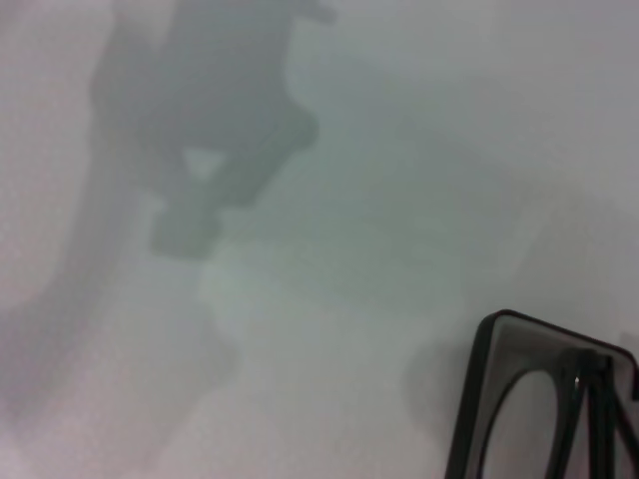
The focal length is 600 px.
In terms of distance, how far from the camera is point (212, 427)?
220 mm

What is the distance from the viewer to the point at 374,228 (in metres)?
0.253

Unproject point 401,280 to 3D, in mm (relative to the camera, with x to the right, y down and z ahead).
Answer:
(31, 16, 250)

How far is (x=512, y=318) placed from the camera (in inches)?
9.93

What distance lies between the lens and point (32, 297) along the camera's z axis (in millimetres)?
219

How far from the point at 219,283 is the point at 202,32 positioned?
10.9 centimetres

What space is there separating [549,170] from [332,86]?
0.106m

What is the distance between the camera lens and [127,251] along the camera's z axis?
23.0 centimetres

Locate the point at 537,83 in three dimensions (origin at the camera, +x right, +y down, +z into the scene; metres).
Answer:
(0.100, -0.075, 0.289)

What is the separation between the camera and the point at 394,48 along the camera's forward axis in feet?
0.909

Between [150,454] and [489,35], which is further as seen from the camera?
[489,35]

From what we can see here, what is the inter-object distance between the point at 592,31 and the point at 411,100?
4.21 inches

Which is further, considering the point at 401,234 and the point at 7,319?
the point at 401,234

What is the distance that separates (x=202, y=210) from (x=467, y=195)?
115 mm

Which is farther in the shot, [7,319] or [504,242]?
[504,242]

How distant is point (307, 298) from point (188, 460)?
2.86 inches

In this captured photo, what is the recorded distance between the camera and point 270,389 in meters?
0.228

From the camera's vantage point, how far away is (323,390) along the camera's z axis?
0.232m

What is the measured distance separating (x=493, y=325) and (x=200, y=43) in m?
0.170

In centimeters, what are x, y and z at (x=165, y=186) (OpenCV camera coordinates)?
(-6.4, -2.2, 23.9)

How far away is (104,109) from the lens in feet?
0.793
